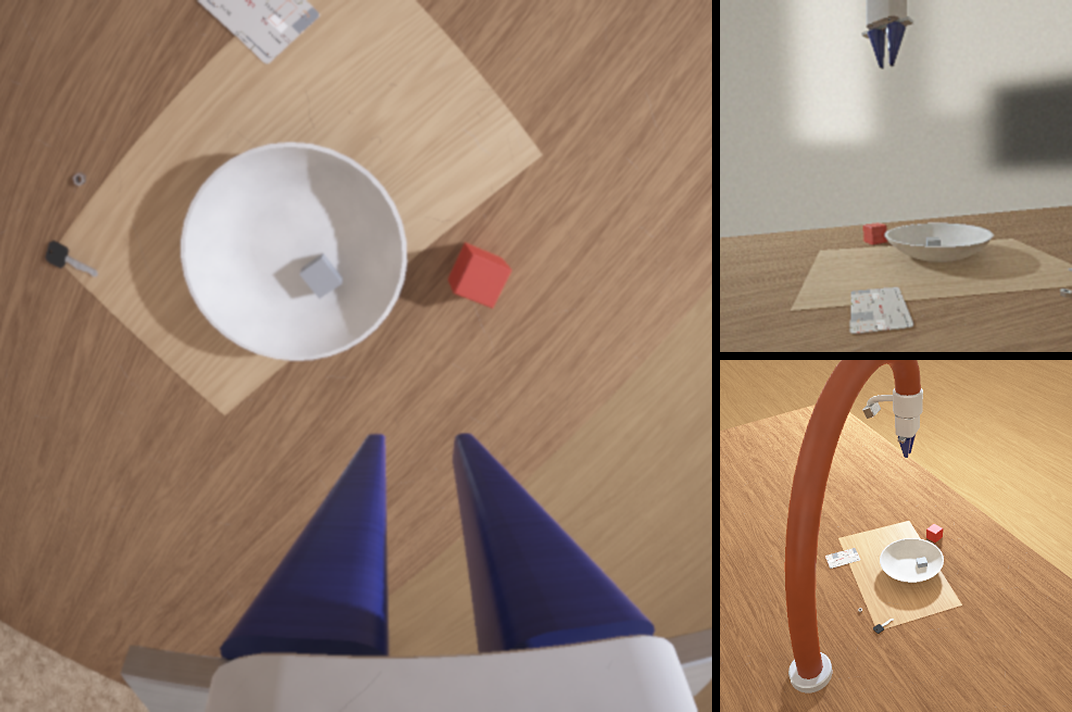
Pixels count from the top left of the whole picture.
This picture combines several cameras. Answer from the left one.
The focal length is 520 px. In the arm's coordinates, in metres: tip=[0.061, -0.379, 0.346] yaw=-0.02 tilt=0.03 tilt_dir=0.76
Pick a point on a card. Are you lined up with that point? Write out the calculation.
Card: pixel (264, 23)
Spot straight below the gripper: (383, 207)
Error right in the image: about -0.085 m
Error up in the image: about 0.138 m
Image right, in the arm's axes = (cos(yaw), sin(yaw)) = (cos(-0.02), sin(-0.02)) = (1.000, -0.020)
Image up, in the arm's axes = (-sin(yaw), cos(yaw)) = (0.020, 1.000)
Move = error right * image right + error up * image up = -0.085 * (1.000, -0.020) + 0.138 * (0.020, 1.000) = (-0.082, 0.140) m
New position = tip + move = (0.061, -0.379) + (-0.082, 0.140) = (-0.021, -0.239) m
Length of the move = sqrt((-0.082)^2 + 0.140^2) = 0.162 m
Lined up (within 0.02 m)? 0.162 >= 0.02, so no
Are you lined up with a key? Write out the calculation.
Key: pixel (62, 257)
Spot straight below the gripper: (383, 207)
Error right in the image: about -0.275 m
Error up in the image: about -0.033 m
Image right, in the arm's axes = (cos(yaw), sin(yaw)) = (cos(-0.02), sin(-0.02)) = (1.000, -0.020)
Image up, in the arm's axes = (-sin(yaw), cos(yaw)) = (0.020, 1.000)
Move = error right * image right + error up * image up = -0.275 * (1.000, -0.020) + (-0.033) * (0.020, 1.000) = (-0.276, -0.028) m
New position = tip + move = (0.061, -0.379) + (-0.276, -0.028) = (-0.215, -0.407) m
Length of the move = sqrt((-0.276)^2 + (-0.028)^2) = 0.277 m
Lined up (within 0.02 m)? 0.277 >= 0.02, so no
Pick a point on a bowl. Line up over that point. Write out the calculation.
Bowl: pixel (281, 235)
Spot straight below the gripper: (383, 207)
Error right in the image: about -0.078 m
Error up in the image: about -0.025 m
Image right, in the arm's axes = (cos(yaw), sin(yaw)) = (cos(-0.02), sin(-0.02)) = (1.000, -0.020)
Image up, in the arm's axes = (-sin(yaw), cos(yaw)) = (0.020, 1.000)
Move = error right * image right + error up * image up = -0.078 * (1.000, -0.020) + (-0.025) * (0.020, 1.000) = (-0.079, -0.023) m
New position = tip + move = (0.061, -0.379) + (-0.079, -0.023) = (-0.018, -0.402) m
Length of the move = sqrt((-0.079)^2 + (-0.023)^2) = 0.082 m
Lined up before the move (within 0.02 m)? 0.082 >= 0.02, so no
